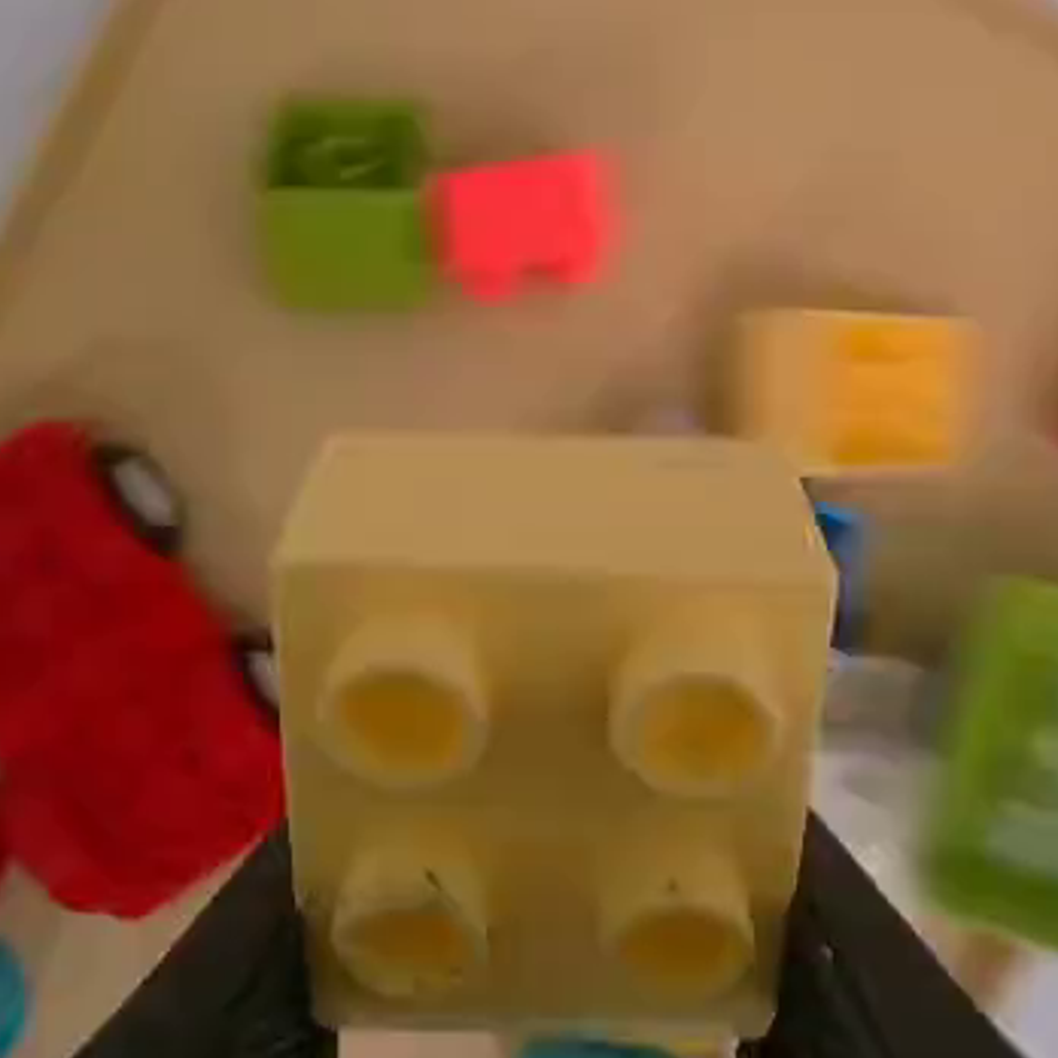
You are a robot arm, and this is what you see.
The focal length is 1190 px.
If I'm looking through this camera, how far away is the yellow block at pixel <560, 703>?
Somewhere near 67 millimetres.

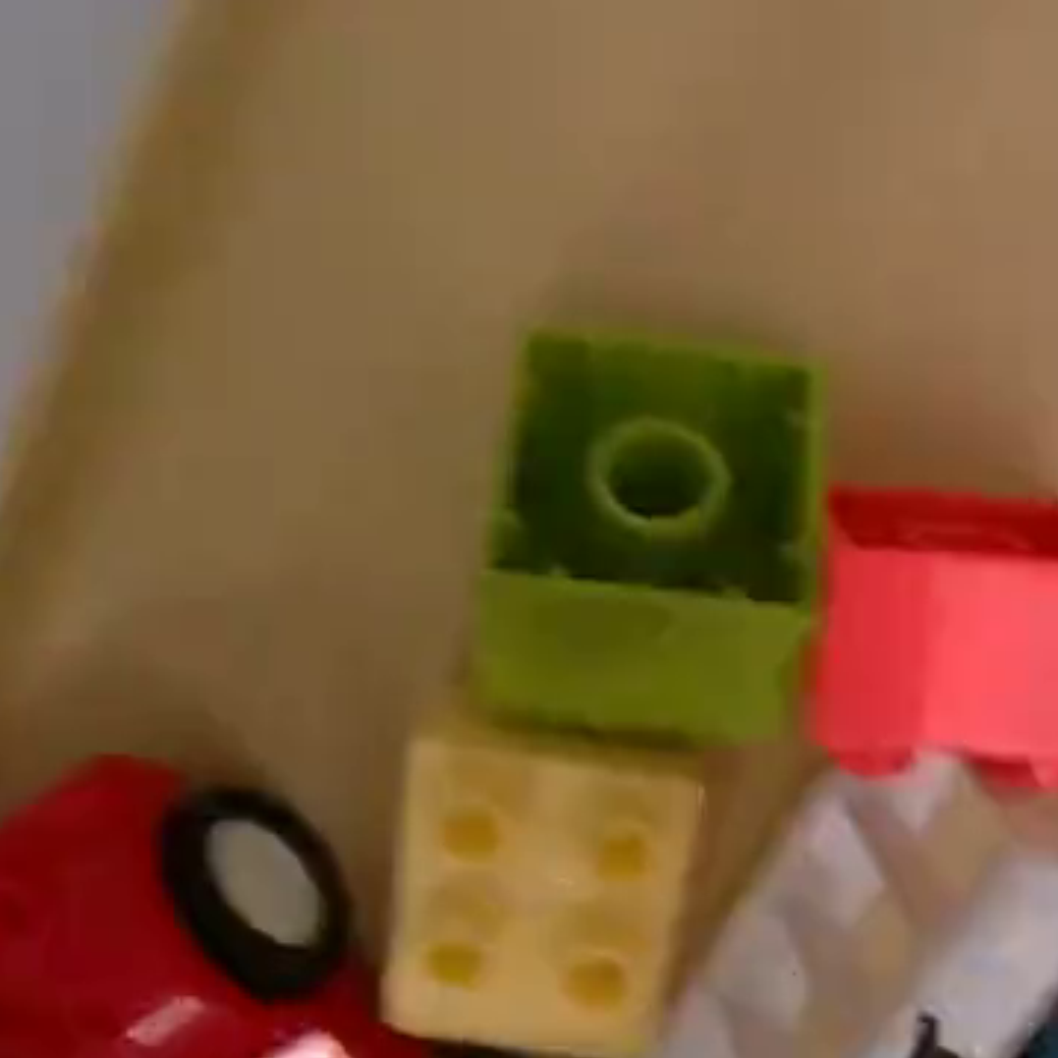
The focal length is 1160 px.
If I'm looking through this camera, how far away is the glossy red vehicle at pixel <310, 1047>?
Somewhere near 134 millimetres.

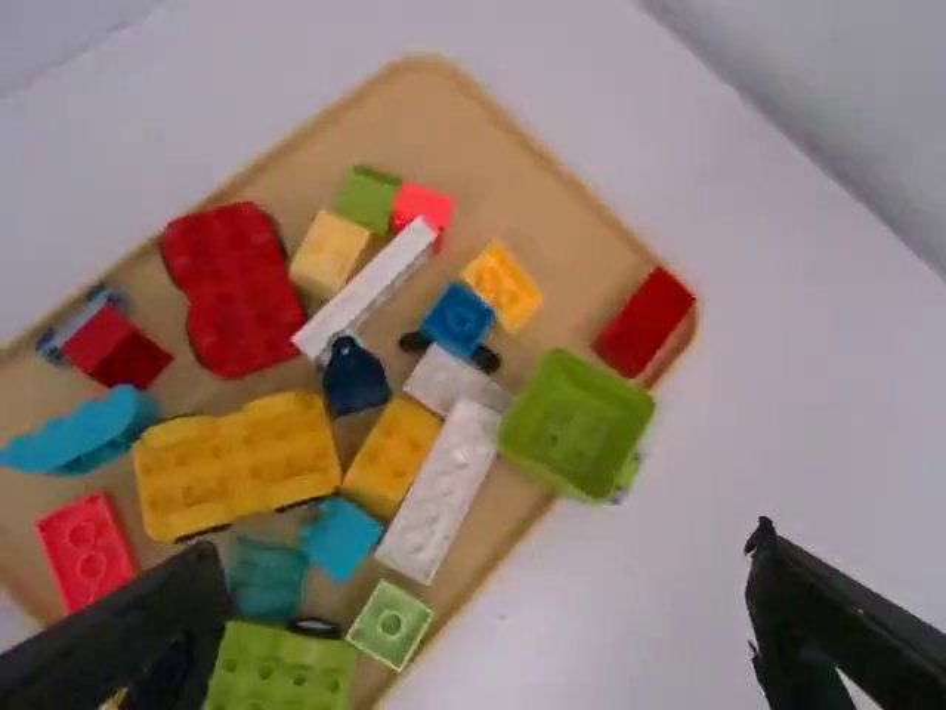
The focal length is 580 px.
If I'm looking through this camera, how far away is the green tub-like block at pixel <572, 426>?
Somewhere near 317 millimetres.

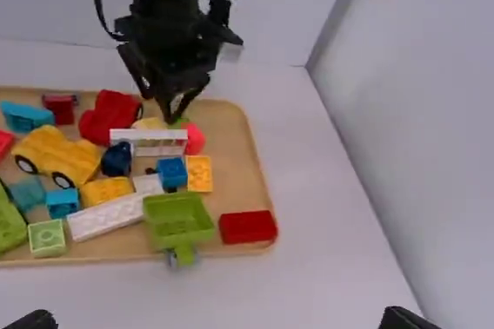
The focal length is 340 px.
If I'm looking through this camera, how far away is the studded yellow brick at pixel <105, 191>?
Somewhere near 395 millimetres.

